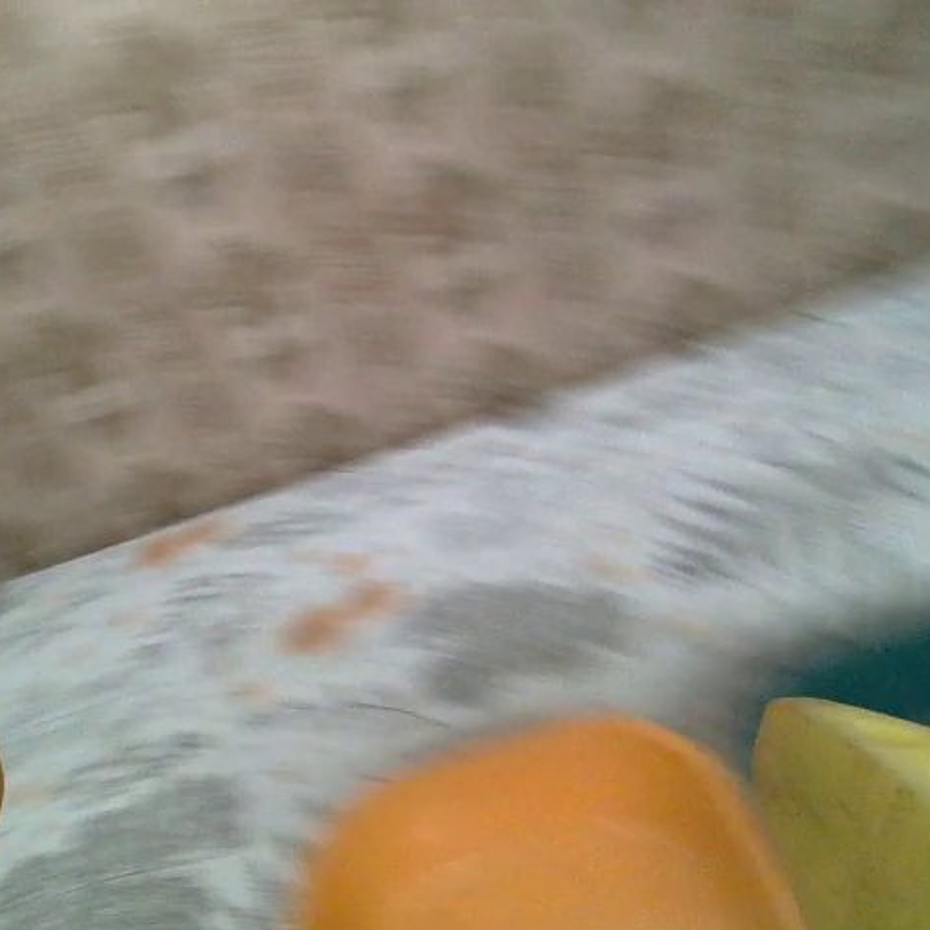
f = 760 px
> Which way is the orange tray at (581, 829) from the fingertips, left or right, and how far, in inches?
right: 3.6in
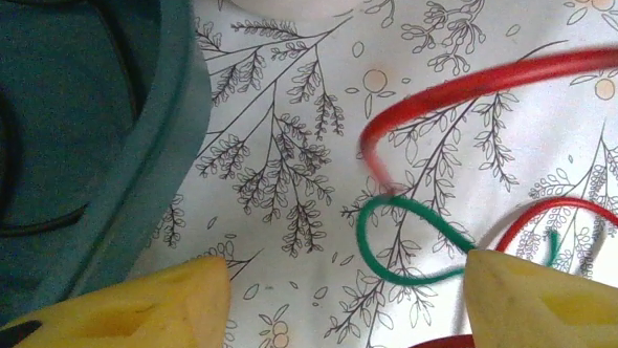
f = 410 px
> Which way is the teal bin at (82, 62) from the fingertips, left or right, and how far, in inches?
left: 3.7in
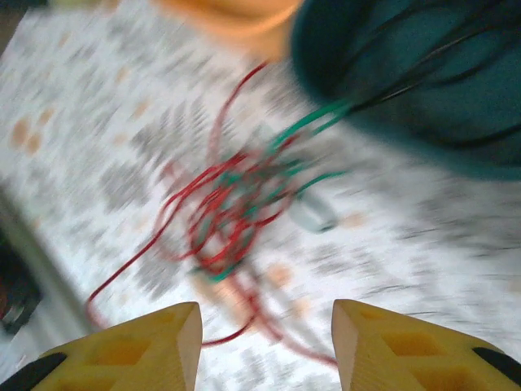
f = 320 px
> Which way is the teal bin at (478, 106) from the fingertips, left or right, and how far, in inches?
right: 5.2in
